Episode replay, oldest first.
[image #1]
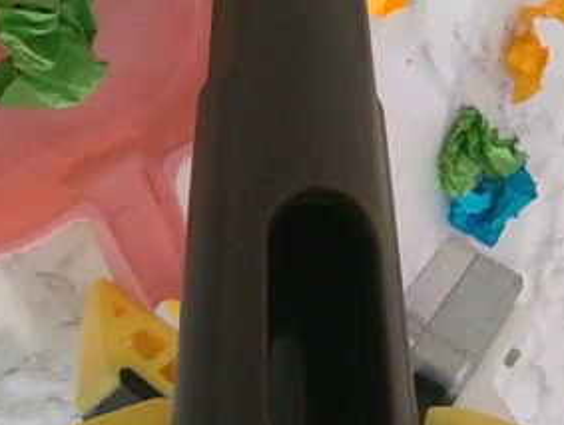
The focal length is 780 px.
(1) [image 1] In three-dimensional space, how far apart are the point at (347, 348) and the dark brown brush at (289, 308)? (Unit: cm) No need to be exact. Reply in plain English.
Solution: As the crow flies, the point at (347, 348) to the dark brown brush at (289, 308) is 1 centimeter.
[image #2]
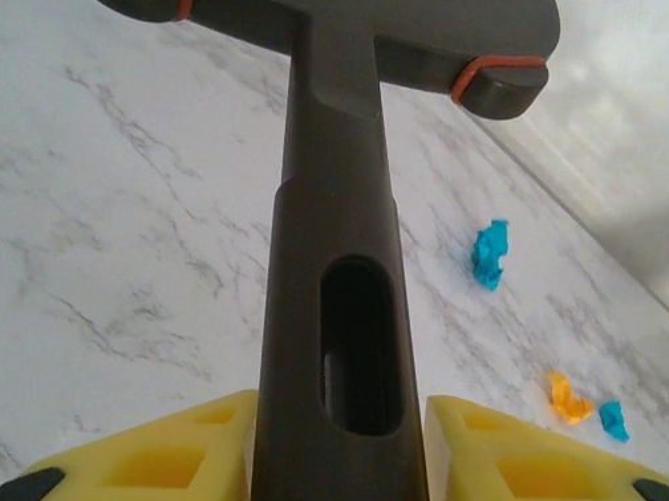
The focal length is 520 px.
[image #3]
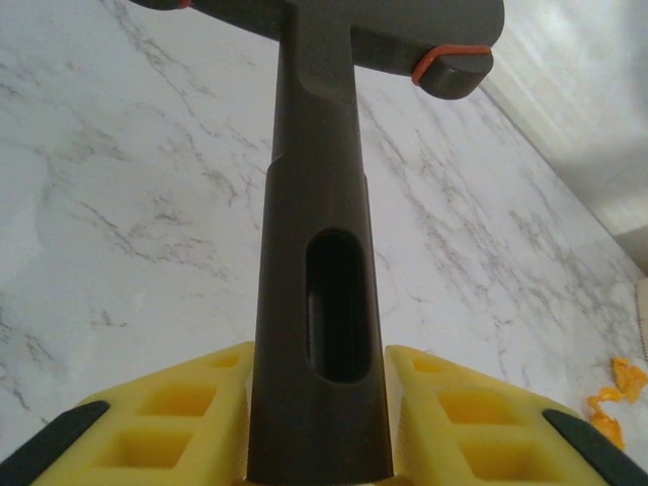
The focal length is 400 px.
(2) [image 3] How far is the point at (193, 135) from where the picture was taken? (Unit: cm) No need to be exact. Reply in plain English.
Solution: The z-distance from the camera to the point at (193, 135) is 24 centimeters.
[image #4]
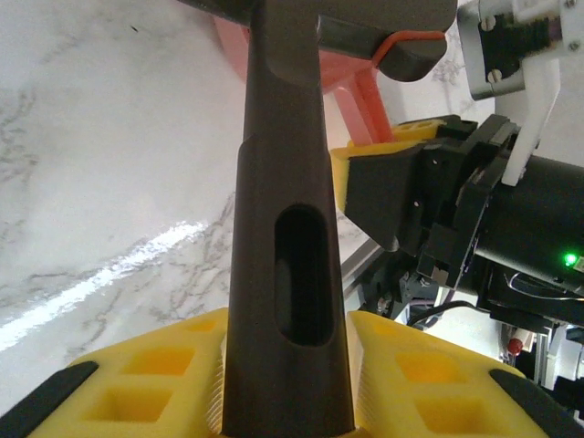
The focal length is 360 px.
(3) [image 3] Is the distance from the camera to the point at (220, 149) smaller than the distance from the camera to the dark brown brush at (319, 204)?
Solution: No.
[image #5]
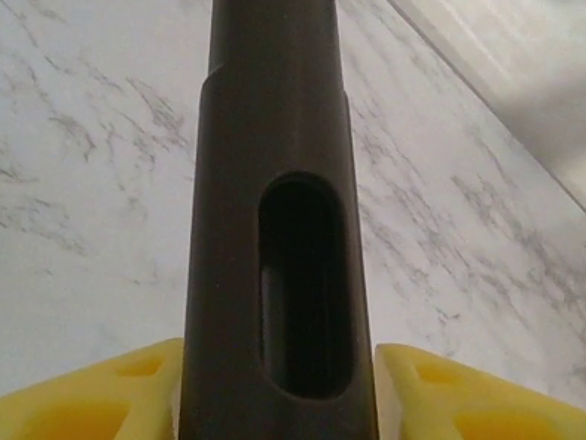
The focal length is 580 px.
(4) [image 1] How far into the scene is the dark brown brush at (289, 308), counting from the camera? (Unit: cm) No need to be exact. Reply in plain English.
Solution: The distance between the lens and the dark brown brush at (289, 308) is 9 centimeters.
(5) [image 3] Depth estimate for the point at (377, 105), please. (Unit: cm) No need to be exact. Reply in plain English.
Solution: From where the picture was taken, the point at (377, 105) is about 37 centimeters away.
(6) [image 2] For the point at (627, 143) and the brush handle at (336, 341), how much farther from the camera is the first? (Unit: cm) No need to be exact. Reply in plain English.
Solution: Subtracting the depth of the brush handle at (336, 341) from that of the point at (627, 143) gives 48 centimeters.
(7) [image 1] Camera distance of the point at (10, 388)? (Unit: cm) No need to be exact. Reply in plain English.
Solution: The depth of the point at (10, 388) is 28 centimeters.
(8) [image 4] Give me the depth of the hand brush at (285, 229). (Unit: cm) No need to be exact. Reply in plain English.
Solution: Relative to the camera, the hand brush at (285, 229) sits at a depth of 8 centimeters.
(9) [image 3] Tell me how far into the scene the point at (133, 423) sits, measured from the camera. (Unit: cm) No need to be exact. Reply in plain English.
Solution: The camera is separated from the point at (133, 423) by 6 centimeters.
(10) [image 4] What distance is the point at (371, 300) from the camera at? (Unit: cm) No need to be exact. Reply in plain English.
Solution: The point at (371, 300) is at a depth of 32 centimeters.
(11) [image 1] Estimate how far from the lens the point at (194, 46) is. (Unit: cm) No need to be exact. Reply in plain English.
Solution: The distance from the camera to the point at (194, 46) is 27 centimeters.
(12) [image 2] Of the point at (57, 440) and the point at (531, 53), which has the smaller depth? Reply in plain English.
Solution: Depth-wise, of the point at (57, 440) and the point at (531, 53), the nearer is the point at (531, 53).
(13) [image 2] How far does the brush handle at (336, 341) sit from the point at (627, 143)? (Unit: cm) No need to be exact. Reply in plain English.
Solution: The distance separating the point at (627, 143) and the brush handle at (336, 341) is roughly 59 centimeters.
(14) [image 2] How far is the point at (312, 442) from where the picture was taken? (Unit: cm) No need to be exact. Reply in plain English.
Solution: The camera is separated from the point at (312, 442) by 7 centimeters.
